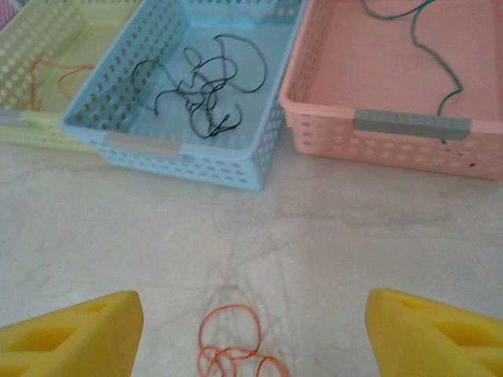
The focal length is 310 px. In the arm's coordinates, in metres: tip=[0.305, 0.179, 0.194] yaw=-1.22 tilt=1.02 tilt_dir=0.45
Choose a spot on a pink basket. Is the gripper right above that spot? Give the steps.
Pink basket: at (357, 63)
Where the gripper would land: (291, 349)
Offset right in the image ≈ 0.107 m
Offset up in the image ≈ 0.308 m
Image right, in the arm's axes = (cos(yaw), sin(yaw)) = (cos(-1.22), sin(-1.22)) = (0.344, -0.939)
Image up, in the arm's axes = (-sin(yaw), cos(yaw)) = (0.939, 0.344)
Move = offset right × image right + offset up × image up = 0.107 × (0.344, -0.939) + 0.308 × (0.939, 0.344) = (0.326, 0.005) m
Goal = tip + move = (0.305, 0.179) + (0.326, 0.005) = (0.631, 0.184) m
Distance to move = √(0.326² + 0.005²) = 0.326 m
Lined up (within 0.02 m)? 0.326 ≥ 0.02, so no
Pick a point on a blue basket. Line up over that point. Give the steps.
Blue basket: at (105, 117)
Where the gripper would land: (291, 349)
Offset right in the image ≈ -0.191 m
Offset up in the image ≈ 0.240 m
Image right, in the arm's axes = (cos(yaw), sin(yaw)) = (cos(-1.22), sin(-1.22)) = (0.344, -0.939)
Image up, in the arm's axes = (-sin(yaw), cos(yaw)) = (0.939, 0.344)
Move = offset right × image right + offset up × image up = -0.191 × (0.344, -0.939) + 0.240 × (0.939, 0.344) = (0.160, 0.262) m
Goal = tip + move = (0.305, 0.179) + (0.160, 0.262) = (0.465, 0.441) m
Distance to move = √(0.160² + 0.262²) = 0.307 m
Already lined up (within 0.02 m)? 0.307 ≥ 0.02, so no
